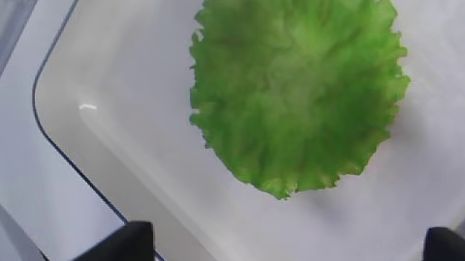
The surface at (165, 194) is 0 millimeters above the table.
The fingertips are 131 millimeters off the table.
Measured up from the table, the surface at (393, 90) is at 23 millimeters.
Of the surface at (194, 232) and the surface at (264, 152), the surface at (194, 232) is lower.
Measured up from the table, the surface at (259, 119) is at 23 millimeters.
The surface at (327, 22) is 24 millimeters above the table.
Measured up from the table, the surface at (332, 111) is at 24 millimeters.
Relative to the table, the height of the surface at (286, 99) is 23 millimeters.
